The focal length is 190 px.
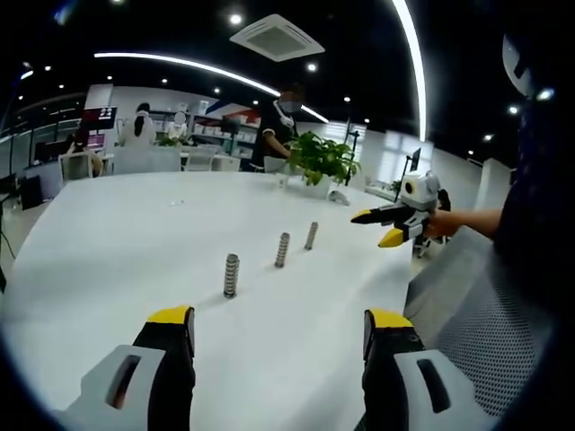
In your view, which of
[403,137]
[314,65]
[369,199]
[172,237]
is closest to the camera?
[172,237]

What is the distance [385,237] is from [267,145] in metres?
1.46

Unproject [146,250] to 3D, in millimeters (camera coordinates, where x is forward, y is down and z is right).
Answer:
(251, 46, -225)

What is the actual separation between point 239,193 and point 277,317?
606 mm

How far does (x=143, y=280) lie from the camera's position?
0.19m

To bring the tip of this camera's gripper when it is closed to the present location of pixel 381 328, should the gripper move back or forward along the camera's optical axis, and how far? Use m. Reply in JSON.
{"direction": "back", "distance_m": 0.035}

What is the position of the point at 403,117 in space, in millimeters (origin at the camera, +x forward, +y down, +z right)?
(3382, -2553, 2889)

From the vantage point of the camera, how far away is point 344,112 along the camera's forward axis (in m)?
4.37

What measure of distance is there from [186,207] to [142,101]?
5.10m

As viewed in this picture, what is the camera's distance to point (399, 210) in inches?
13.50

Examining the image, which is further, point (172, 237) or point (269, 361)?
point (172, 237)

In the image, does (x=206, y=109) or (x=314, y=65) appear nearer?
(x=314, y=65)

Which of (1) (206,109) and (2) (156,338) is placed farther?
(1) (206,109)

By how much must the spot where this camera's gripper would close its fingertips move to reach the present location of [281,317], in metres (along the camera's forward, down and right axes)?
(0.089, 0.053, -0.006)

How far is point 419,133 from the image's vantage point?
3.59 meters

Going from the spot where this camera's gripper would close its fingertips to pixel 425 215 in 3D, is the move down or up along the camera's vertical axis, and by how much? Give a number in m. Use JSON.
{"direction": "up", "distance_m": 0.072}

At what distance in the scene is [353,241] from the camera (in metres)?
0.48

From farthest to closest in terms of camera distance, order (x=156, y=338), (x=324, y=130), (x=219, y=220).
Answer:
1. (x=324, y=130)
2. (x=219, y=220)
3. (x=156, y=338)

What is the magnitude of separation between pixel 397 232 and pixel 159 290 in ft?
1.21

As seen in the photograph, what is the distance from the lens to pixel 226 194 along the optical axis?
2.248 ft

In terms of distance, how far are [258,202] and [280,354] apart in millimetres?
549

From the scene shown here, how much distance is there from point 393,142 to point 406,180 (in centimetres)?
502.6

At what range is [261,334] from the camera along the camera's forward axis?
0.574 ft

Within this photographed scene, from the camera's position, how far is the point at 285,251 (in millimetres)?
296

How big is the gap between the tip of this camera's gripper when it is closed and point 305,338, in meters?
0.09

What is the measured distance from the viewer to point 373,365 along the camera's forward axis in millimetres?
61

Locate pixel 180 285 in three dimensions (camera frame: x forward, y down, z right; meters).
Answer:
(0.209, 0.081, -0.133)
